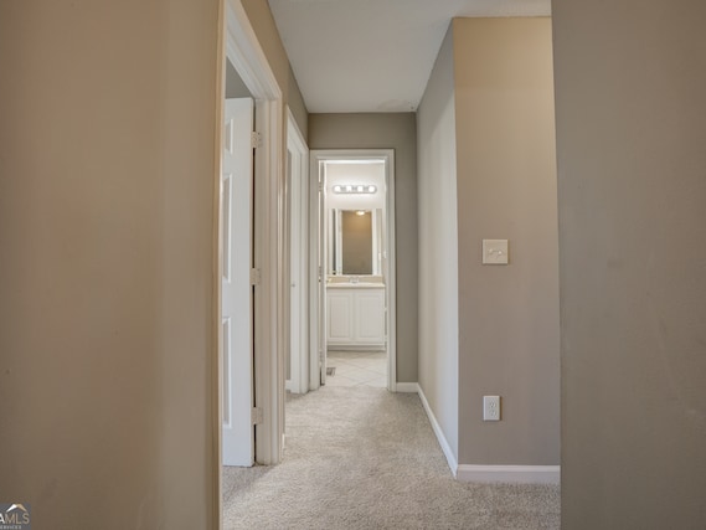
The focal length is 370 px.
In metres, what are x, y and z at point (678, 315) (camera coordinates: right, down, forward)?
(0.54, 0.08, 0.62)

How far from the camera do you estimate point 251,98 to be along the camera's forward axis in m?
1.97

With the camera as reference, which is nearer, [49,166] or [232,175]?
[49,166]

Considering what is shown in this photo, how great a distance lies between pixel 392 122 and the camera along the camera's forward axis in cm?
328

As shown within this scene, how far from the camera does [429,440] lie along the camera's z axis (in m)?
2.35

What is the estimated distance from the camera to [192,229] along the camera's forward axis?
1.05m

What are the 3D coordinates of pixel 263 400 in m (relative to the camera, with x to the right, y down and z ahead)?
(-0.48, 0.72, 1.97)

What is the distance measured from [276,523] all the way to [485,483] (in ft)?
3.40

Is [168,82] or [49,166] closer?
[49,166]

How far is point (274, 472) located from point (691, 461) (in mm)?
1819

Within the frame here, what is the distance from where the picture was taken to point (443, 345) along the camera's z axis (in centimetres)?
228

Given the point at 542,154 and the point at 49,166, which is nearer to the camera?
the point at 49,166

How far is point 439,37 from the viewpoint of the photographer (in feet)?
7.17

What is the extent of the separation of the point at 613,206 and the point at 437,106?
73.1 inches

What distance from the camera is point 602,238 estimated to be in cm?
82

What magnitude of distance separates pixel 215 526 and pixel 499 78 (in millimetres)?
2285

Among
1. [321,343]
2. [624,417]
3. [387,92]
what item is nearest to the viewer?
[624,417]

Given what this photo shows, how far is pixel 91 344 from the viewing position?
0.65 metres

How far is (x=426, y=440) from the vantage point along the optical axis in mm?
2344

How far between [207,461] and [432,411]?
5.89 feet

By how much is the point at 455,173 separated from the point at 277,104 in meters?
1.04

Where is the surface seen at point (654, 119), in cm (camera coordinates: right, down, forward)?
(54, -26, 66)

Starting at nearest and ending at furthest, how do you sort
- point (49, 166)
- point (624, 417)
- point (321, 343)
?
point (49, 166), point (624, 417), point (321, 343)
